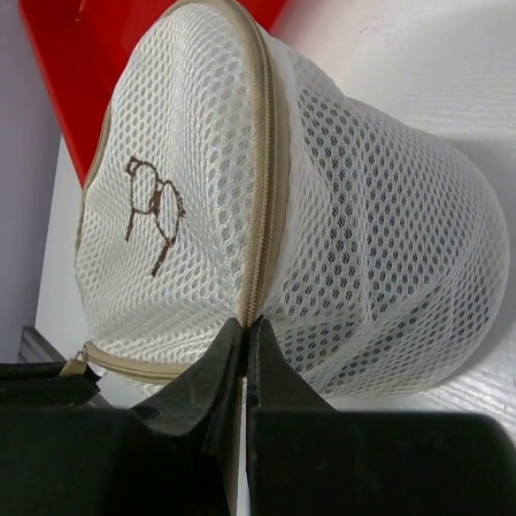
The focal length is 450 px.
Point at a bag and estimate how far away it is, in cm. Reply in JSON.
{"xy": [249, 193], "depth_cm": 13.7}
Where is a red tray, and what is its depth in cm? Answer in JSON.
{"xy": [84, 39], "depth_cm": 61.1}
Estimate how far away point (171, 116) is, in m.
0.170
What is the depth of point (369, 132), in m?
0.162
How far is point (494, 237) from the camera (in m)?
0.211
